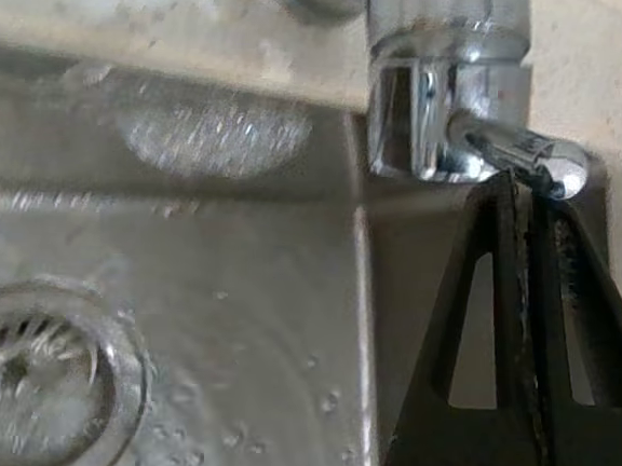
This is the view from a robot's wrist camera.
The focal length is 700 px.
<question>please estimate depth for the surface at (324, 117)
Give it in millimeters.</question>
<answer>approximately 289 millimeters</answer>
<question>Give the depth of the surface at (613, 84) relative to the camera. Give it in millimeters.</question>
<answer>approximately 427 millimeters</answer>
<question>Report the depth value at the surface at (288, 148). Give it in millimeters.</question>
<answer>approximately 331 millimeters</answer>
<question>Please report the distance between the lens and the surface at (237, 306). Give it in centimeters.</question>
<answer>approximately 50.0 centimeters</answer>
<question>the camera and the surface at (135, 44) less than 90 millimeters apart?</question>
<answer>no</answer>
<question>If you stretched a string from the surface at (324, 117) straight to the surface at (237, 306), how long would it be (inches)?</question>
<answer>approximately 9.4 inches</answer>
